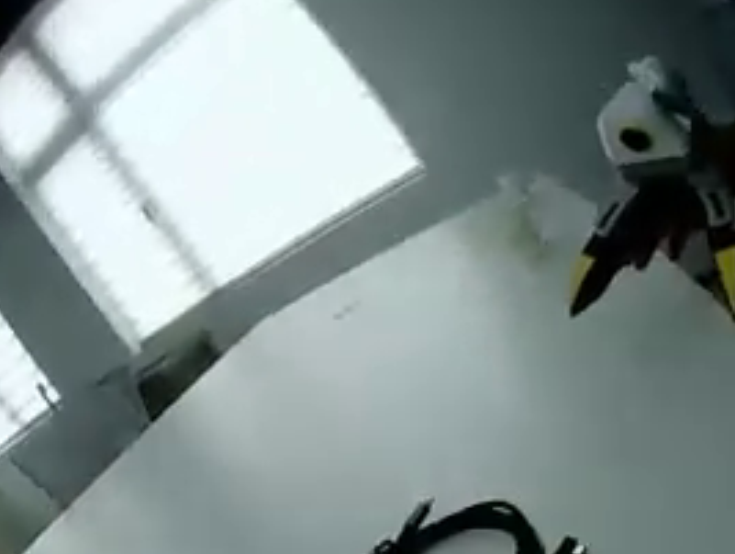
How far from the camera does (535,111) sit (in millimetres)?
2170

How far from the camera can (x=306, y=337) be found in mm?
1254

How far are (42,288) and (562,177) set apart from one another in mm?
2614

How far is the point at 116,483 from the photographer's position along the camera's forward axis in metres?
0.971

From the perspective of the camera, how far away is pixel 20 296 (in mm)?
2882

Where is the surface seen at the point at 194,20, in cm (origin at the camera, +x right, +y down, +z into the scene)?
(-66.7, -118.9, 236.8)

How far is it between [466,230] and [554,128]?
104.6cm

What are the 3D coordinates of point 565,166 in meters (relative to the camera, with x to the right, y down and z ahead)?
(0.789, -0.473, 2.203)

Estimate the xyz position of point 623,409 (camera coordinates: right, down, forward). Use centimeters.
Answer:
(18.3, 7.7, 37.6)

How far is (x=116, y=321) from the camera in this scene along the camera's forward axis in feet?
9.255

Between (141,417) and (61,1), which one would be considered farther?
(61,1)

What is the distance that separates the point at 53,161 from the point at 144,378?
4.341ft

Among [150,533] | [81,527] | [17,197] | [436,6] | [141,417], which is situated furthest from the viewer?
[17,197]

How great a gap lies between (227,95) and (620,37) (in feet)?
5.400

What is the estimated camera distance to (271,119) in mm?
2443

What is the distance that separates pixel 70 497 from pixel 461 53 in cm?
206.1

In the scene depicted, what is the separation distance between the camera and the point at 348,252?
8.185 ft

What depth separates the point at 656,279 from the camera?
1.795 feet

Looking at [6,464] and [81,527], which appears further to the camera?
[6,464]

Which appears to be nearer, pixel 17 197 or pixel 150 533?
pixel 150 533

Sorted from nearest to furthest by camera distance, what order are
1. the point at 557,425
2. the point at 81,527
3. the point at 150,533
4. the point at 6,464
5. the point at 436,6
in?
the point at 557,425 → the point at 150,533 → the point at 81,527 → the point at 436,6 → the point at 6,464

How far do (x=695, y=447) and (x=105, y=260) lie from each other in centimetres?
292.6

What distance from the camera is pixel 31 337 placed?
2956 mm
